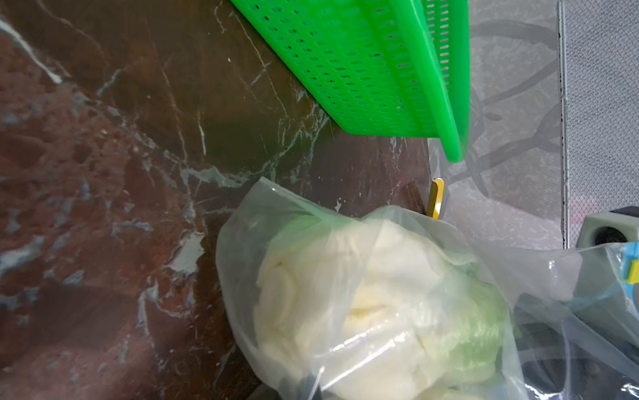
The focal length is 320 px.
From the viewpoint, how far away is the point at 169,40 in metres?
0.143

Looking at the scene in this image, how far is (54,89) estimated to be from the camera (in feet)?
0.340

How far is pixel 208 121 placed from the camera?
0.160 metres

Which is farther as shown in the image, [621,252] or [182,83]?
[621,252]

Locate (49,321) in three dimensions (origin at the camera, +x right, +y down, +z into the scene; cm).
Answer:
(-8.7, 3.7, 9.7)

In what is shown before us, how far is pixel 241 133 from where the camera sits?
0.593ft

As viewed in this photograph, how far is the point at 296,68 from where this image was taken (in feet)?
0.688

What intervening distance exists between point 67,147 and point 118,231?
0.032 meters

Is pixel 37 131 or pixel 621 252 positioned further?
pixel 621 252

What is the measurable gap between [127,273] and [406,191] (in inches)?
16.17

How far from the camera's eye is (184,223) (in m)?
0.144

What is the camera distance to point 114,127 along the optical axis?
4.71 inches

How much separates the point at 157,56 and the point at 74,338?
109 millimetres

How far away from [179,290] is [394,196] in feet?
1.079

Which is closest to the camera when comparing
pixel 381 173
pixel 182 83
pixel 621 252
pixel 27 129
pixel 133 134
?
pixel 27 129

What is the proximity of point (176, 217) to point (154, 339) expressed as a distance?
1.91 inches

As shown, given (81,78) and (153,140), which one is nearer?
(81,78)

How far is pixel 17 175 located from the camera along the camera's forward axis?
9.3 centimetres

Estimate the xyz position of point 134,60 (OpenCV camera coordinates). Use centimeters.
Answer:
(-7.6, -5.3, 12.9)

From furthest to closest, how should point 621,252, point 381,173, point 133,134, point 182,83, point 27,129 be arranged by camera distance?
point 381,173 > point 621,252 > point 182,83 > point 133,134 > point 27,129

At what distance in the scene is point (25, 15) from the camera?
98 mm

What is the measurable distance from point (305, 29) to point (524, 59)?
0.562 meters

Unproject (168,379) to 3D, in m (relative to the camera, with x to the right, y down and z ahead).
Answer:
(-0.065, 0.072, 0.132)
